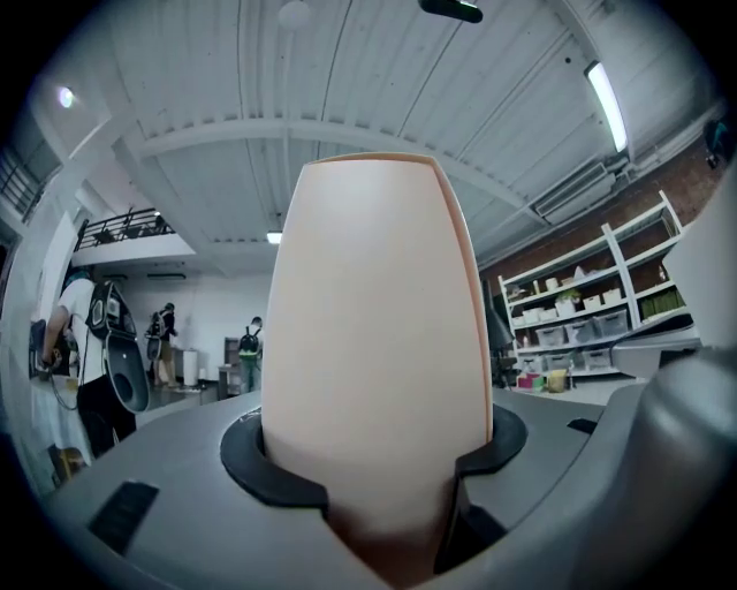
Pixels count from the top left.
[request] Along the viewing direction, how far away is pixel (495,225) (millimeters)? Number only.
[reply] 2790
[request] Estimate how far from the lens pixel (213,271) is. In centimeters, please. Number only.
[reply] 333.2
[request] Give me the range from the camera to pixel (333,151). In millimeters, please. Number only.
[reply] 1462
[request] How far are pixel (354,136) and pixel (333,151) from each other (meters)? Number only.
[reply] 0.333
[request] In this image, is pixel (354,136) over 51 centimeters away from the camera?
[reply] yes
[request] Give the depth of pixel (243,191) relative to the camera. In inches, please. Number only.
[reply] 66.5
